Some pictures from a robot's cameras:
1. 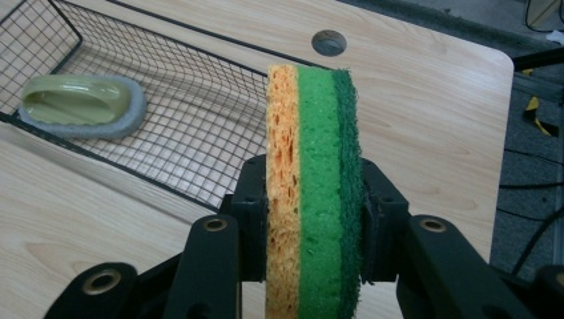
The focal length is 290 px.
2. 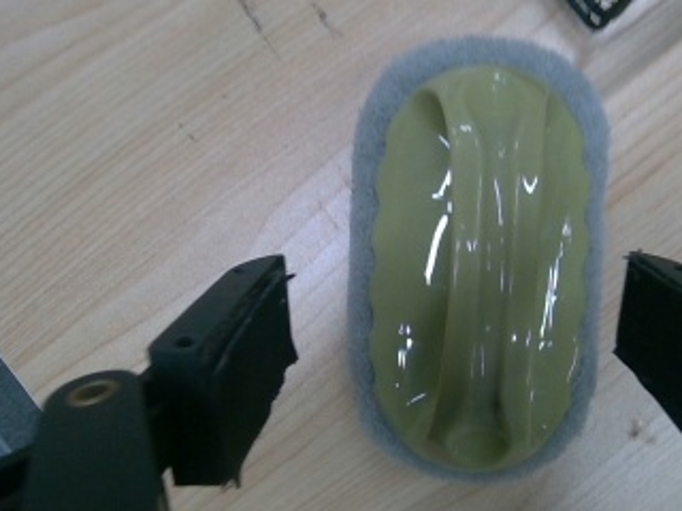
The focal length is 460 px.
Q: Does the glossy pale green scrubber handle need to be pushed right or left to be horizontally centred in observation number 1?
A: right
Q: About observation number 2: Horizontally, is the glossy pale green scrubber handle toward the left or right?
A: right
